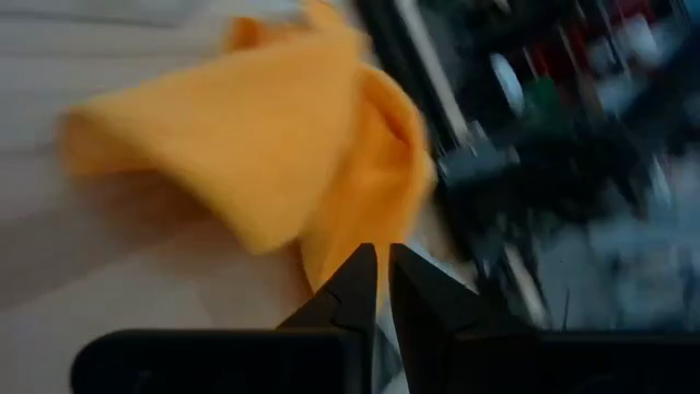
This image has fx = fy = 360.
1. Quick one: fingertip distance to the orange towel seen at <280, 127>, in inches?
3.2 in
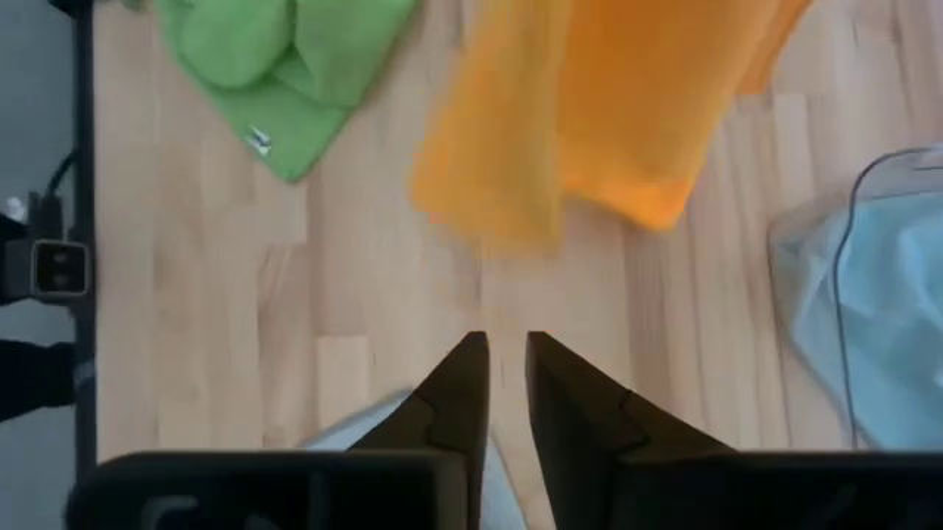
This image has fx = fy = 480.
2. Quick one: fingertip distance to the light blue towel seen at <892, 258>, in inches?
13.4 in
